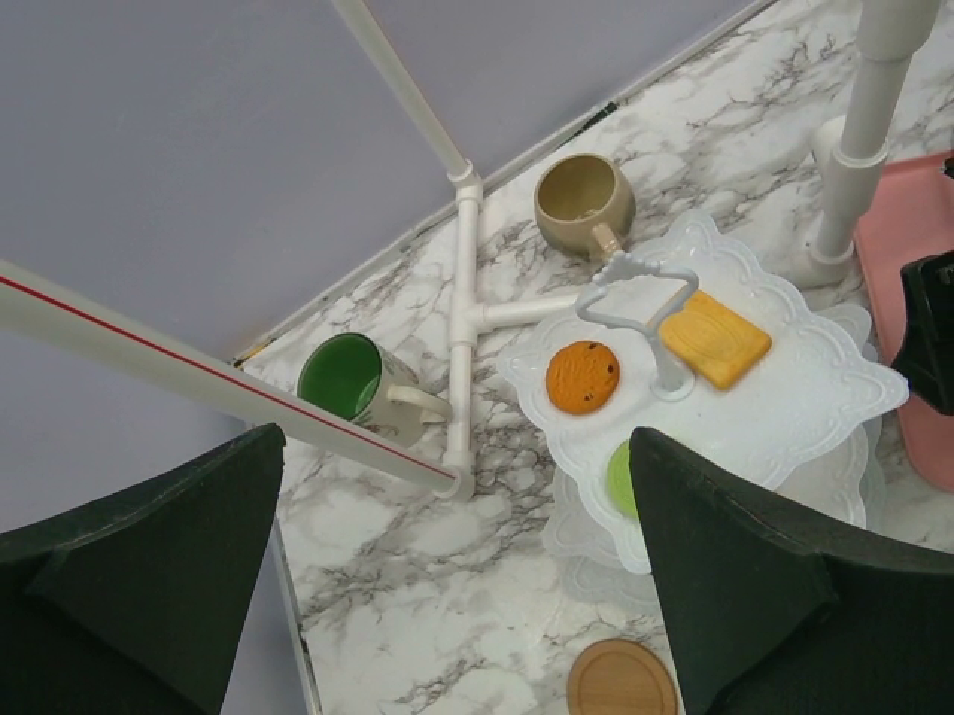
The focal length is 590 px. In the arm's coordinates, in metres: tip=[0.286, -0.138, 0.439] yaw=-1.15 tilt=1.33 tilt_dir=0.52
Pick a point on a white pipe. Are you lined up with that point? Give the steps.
White pipe: pixel (38, 309)
Going straight down, the gripper lands at: (660, 577)
Error right in the image ≈ -0.170 m
Error up in the image ≈ 0.067 m
Image right, in the arm's axes = (cos(yaw), sin(yaw)) = (cos(-1.15), sin(-1.15)) = (0.408, -0.913)
Image up, in the arm's axes = (-sin(yaw), cos(yaw)) = (0.913, 0.408)
Move = error right × image right + error up × image up = -0.170 × (0.408, -0.913) + 0.067 × (0.913, 0.408) = (-0.008, 0.183) m
Goal = tip + move = (0.286, -0.138) + (-0.008, 0.183) = (0.278, 0.045) m
Distance to move = √((-0.008)² + 0.183²) = 0.183 m
Lined up (within 0.02 m)? 0.183 ≥ 0.02, so no
